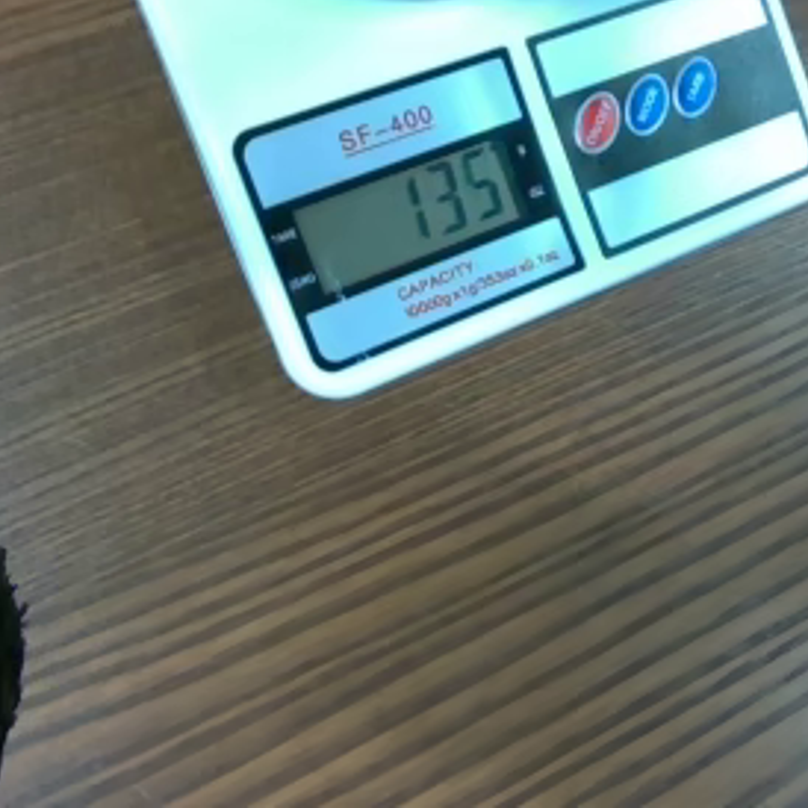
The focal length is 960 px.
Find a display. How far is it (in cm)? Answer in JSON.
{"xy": [434, 204], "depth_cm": 21.8}
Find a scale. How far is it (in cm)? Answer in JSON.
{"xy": [499, 110], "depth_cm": 22.4}
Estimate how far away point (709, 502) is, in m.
0.244
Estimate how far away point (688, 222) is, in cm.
23.8
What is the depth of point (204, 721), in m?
0.206
